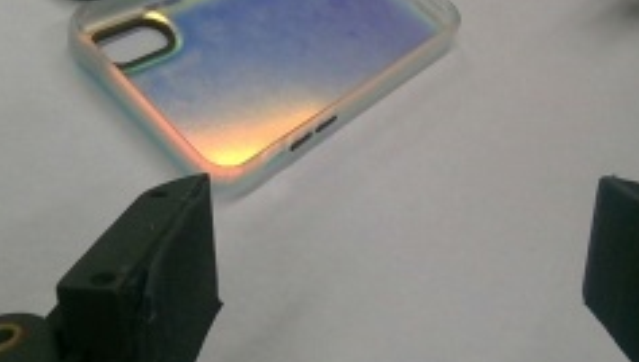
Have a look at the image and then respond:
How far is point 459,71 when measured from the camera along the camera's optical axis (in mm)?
249

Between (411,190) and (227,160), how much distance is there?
0.210ft

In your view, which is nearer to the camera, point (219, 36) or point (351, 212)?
point (351, 212)

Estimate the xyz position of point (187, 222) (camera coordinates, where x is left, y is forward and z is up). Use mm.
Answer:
(19, 87, -6)

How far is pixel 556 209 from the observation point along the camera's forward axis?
223 mm

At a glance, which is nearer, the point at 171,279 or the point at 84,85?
the point at 171,279

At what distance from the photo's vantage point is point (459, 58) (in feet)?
0.836

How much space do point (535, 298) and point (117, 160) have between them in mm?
141

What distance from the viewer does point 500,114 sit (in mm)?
242

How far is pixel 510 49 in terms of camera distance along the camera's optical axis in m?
0.271

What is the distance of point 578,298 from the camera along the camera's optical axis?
0.661 feet

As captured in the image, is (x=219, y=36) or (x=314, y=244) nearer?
(x=314, y=244)

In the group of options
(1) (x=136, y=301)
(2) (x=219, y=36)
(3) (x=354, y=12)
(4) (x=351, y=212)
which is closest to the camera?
(1) (x=136, y=301)

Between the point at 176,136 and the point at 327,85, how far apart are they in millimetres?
63

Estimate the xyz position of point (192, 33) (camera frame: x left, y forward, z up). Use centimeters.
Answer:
(4.4, 20.9, 5.1)

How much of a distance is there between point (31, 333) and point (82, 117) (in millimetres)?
120

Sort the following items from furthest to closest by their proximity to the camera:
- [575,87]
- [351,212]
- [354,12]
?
1. [575,87]
2. [354,12]
3. [351,212]

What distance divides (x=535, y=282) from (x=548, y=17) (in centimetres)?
16.1

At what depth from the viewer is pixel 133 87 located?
0.609ft

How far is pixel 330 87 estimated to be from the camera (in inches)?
8.56

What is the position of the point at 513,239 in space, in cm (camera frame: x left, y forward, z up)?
(-7.0, 20.7, -2.1)

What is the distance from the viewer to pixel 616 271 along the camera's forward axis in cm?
9.7
